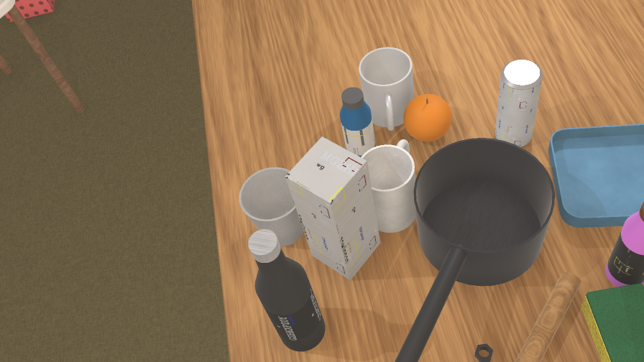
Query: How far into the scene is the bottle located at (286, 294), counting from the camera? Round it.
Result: approximately 0.72 meters
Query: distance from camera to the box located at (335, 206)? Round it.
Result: approximately 0.75 meters
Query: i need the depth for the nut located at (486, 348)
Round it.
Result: approximately 0.80 meters
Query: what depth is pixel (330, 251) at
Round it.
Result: approximately 0.85 meters
